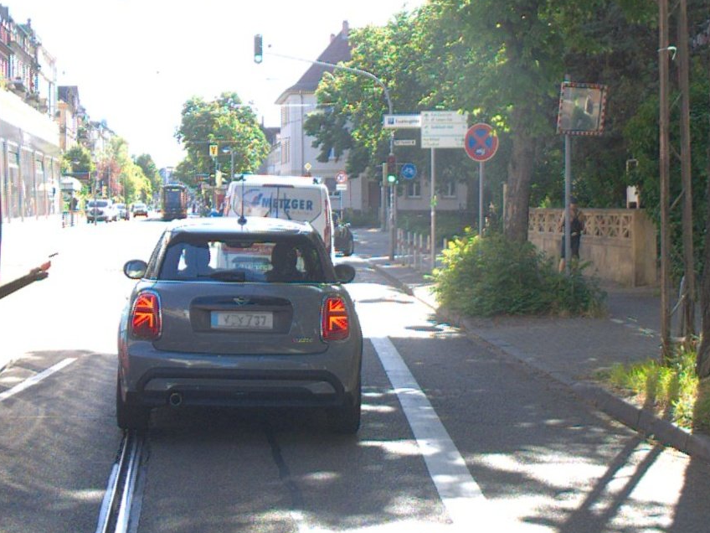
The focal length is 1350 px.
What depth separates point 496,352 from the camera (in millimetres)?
15779

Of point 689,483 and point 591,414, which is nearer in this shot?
point 689,483

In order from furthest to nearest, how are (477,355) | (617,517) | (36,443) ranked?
(477,355) > (36,443) > (617,517)

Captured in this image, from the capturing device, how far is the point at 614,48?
79.3ft

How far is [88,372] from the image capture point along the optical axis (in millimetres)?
12481

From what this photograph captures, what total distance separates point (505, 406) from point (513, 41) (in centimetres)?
1032

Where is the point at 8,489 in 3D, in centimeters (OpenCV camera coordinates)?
(-189, 116, 732)

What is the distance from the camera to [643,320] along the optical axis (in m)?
18.7

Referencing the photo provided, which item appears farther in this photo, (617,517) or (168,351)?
(168,351)

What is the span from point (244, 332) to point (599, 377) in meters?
5.07

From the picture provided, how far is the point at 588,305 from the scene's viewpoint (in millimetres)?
19881

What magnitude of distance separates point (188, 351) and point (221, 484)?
45.8 inches

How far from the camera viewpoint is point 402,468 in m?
8.30

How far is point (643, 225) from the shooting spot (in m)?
26.0

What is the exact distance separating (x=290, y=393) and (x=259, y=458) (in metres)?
0.57

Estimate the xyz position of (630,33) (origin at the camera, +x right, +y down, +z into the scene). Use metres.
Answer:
(4.95, -4.00, 24.67)

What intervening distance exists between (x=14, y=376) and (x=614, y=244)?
17579 mm

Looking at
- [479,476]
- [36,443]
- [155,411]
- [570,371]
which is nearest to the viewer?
[479,476]

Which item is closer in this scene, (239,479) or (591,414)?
(239,479)

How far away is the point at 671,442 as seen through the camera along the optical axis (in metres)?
10.2

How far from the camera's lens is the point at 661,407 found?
422 inches

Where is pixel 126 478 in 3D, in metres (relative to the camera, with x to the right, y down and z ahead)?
(-1.34, 1.18, 7.89)

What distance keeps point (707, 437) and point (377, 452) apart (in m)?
2.49
